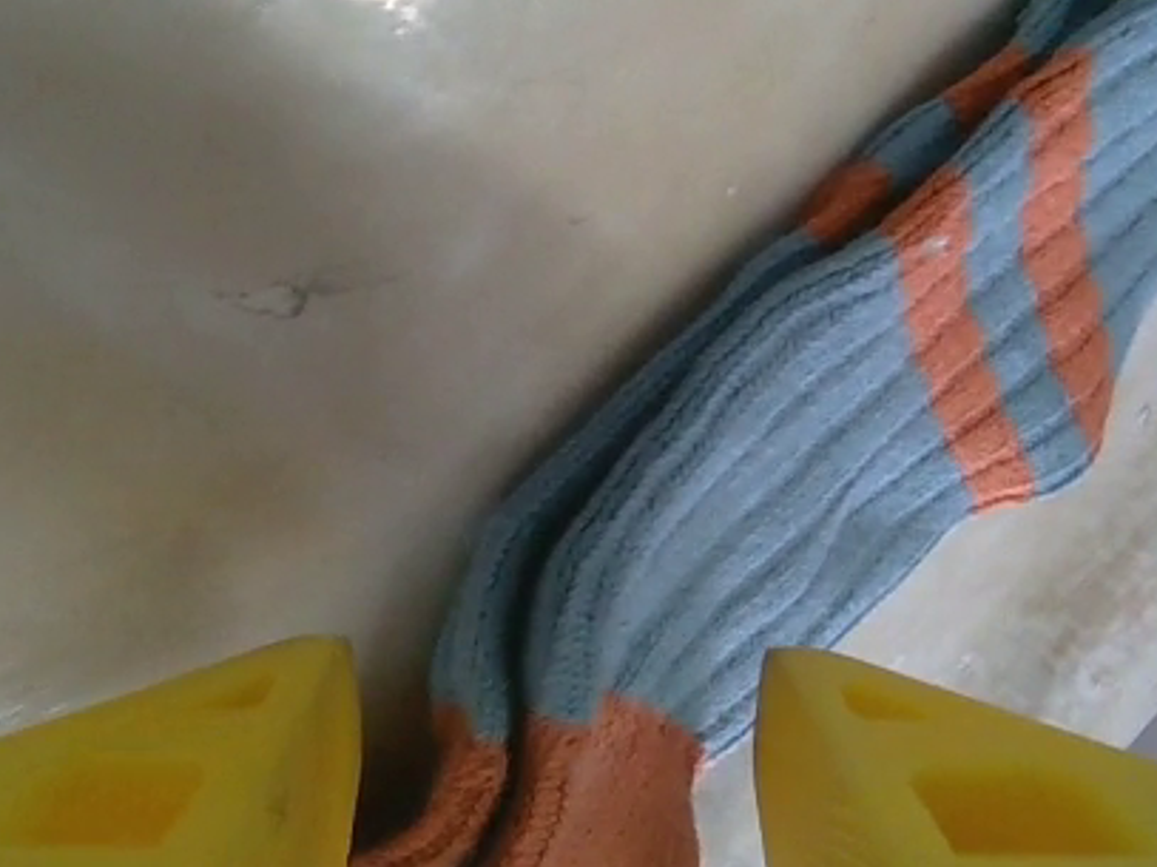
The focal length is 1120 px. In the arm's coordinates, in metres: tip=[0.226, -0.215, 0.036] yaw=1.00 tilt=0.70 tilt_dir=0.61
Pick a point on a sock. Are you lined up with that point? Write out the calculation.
Sock: pixel (854, 424)
Where the gripper would land, going straight down: (410, 523)
Gap right in the image ≈ 0.054 m
Gap up in the image ≈ -0.013 m, after correcting for the viewing angle (in raw pixels, the point is above the landing spot)
Image right, in the arm's axes = (cos(yaw), sin(yaw)) = (cos(1.00), sin(1.00)) = (0.540, 0.841)
Image up, in the arm's axes = (-sin(yaw), cos(yaw)) = (-0.841, 0.540)
Move = gap right · image right + gap up · image up = 0.054 · (0.540, 0.841) + (-0.013) · (-0.841, 0.540) = (0.040, 0.038) m
New position = tip + move = (0.226, -0.215) + (0.040, 0.038) = (0.266, -0.177) m
Length of the move = √(0.040² + 0.038²) = 0.055 m
Lined up (within 0.02 m)? 0.055 ≥ 0.02, so no
